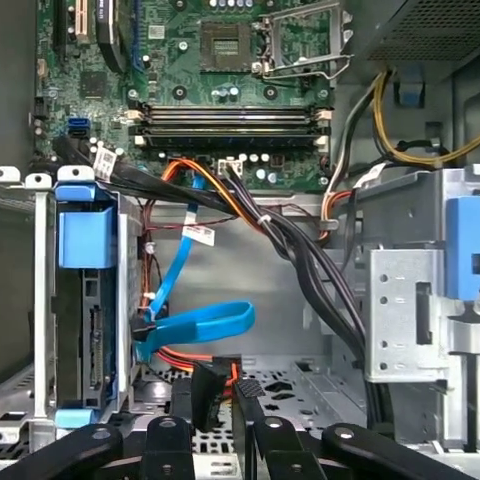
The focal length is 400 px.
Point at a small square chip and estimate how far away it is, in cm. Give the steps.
Pixel: (225, 42)
Opposite edges: (201, 46), (250, 46)
Apparent size = 250 - 201 = 49 px
Physical size ≈ 4.0 cm
Distance = focal length · physical size / apparent size = 400 · 4.0 / 49 = 32.7 cm
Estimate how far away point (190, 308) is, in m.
0.341
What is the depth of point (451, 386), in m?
0.180
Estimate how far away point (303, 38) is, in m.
0.324
